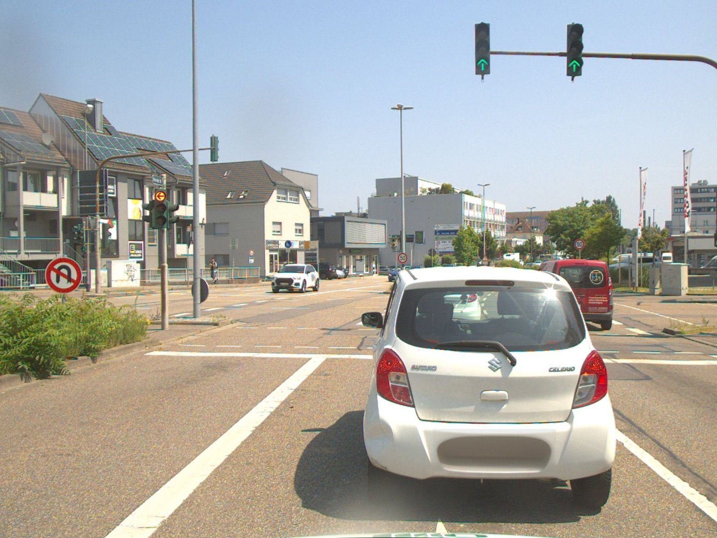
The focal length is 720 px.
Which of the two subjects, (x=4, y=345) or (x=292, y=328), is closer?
(x=4, y=345)

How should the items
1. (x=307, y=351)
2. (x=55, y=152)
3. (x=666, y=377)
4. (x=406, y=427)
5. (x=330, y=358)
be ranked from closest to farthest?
(x=406, y=427)
(x=666, y=377)
(x=330, y=358)
(x=307, y=351)
(x=55, y=152)

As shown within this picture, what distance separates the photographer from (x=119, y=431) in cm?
687

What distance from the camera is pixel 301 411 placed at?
790 cm

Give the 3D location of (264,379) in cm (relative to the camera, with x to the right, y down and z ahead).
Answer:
(-129, 146, 1007)

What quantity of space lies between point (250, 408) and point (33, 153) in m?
45.5

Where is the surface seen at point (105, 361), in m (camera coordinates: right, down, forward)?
(-4.13, 1.43, 12.02)

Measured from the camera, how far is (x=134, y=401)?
8466 millimetres

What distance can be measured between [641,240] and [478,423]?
38.6m

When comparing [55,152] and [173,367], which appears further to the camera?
[55,152]

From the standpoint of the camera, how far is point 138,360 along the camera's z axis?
12242 millimetres

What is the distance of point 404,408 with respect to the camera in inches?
172

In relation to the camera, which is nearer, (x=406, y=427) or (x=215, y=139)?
(x=406, y=427)

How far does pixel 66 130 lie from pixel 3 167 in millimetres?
6336

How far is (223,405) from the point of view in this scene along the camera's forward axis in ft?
27.0

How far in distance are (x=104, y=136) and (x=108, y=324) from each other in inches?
1816

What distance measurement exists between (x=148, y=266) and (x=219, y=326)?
4350cm

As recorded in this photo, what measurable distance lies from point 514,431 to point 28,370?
7531 mm

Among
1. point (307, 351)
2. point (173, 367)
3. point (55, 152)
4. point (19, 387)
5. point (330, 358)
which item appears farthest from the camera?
point (55, 152)

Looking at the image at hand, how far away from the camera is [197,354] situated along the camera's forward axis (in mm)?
12916

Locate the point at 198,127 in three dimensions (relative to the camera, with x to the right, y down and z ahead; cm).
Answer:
(-419, -354, 1923)

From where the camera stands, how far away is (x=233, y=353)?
1290cm

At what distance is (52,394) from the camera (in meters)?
8.85
